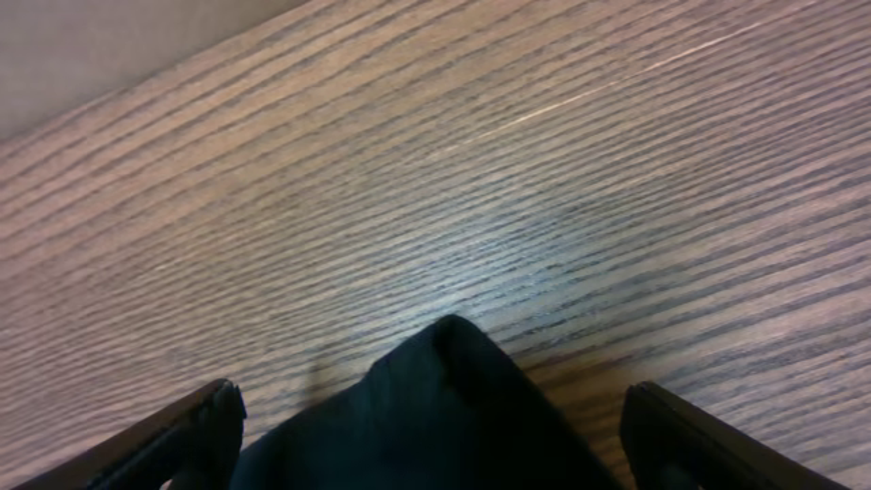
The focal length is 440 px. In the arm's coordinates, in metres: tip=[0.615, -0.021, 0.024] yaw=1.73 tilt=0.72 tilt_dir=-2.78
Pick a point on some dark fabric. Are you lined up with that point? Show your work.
Dark fabric: at (445, 422)
Spot straight below the gripper: (446, 398)
Gap right in the picture: about -0.001 m
Gap up in the picture: about -0.006 m
Picture right, in the arm's axes = (cos(yaw), sin(yaw)) = (cos(1.73), sin(1.73)) = (-0.159, 0.987)
Picture up, in the arm's axes = (-sin(yaw), cos(yaw)) = (-0.987, -0.159)
Move = gap right * picture right + gap up * picture up = -0.001 * (-0.159, 0.987) + (-0.006) * (-0.987, -0.159) = (0.006, 0.000) m
Target = tip + move = (0.615, -0.021) + (0.006, 0.000) = (0.621, -0.021) m
Length of the move = sqrt(0.006^2 + 0.000^2) = 0.006 m
Lined up (within 0.02 m)? 0.006 < 0.02, so yes
